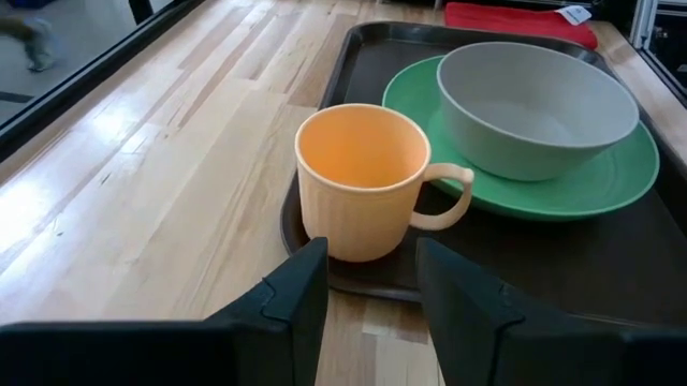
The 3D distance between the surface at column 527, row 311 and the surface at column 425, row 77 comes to 0.377m.
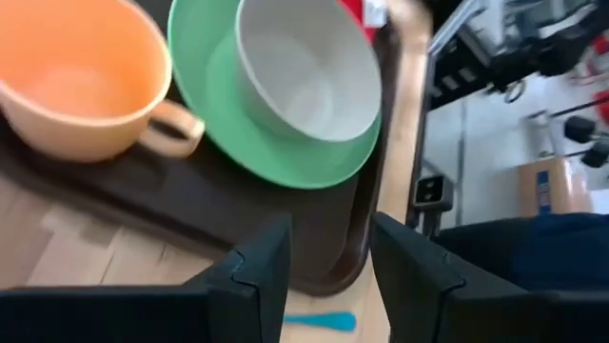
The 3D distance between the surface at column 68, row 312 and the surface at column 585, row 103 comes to 3.952m.
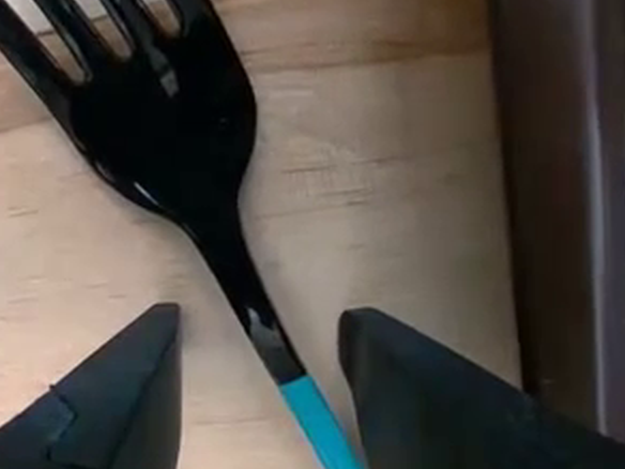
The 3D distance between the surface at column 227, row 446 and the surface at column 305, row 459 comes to 0.013m.
